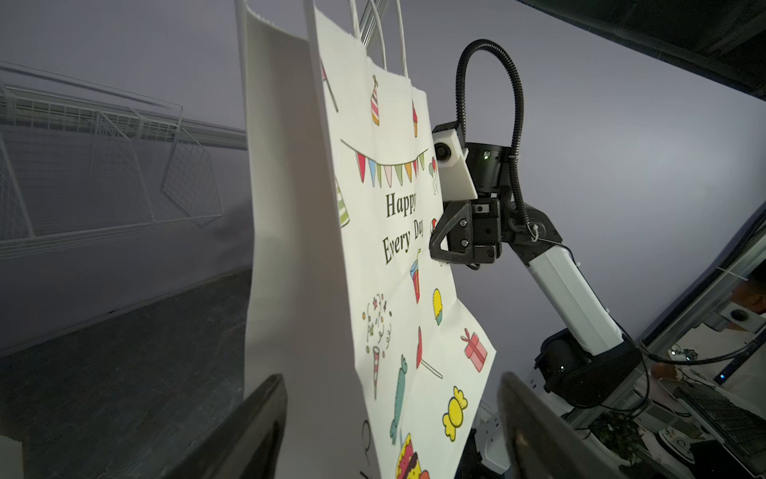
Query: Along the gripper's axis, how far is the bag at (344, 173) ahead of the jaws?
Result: 4.2 cm along the approach axis.
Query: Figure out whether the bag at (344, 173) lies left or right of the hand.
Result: Left, that's it.
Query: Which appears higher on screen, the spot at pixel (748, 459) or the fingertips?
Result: In the shot, the fingertips appear higher than the spot at pixel (748, 459).
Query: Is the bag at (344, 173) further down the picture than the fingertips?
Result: No.
